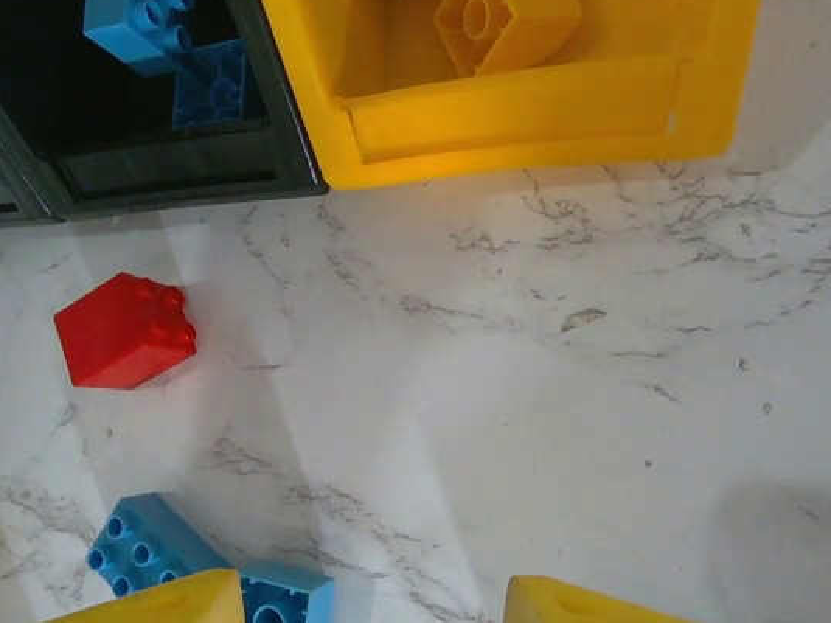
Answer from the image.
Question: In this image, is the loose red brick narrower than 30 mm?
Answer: no

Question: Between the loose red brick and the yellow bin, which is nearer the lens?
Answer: yellow bin

